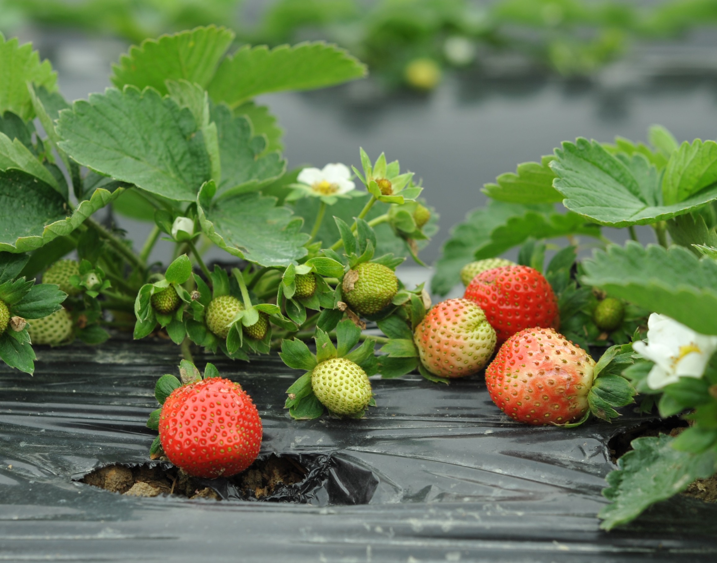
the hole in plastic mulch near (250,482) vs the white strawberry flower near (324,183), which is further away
the white strawberry flower

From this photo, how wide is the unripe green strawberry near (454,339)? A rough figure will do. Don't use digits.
twenty-nine millimetres

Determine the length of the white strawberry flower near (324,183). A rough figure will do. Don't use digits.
twenty-five millimetres

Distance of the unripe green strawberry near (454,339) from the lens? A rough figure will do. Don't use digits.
three hundred seventy-seven millimetres

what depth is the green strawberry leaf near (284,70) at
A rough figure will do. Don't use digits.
four hundred forty-nine millimetres

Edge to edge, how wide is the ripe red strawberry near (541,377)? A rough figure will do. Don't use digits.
thirty-four millimetres

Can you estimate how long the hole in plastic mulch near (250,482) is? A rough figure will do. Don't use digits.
one hundred four millimetres

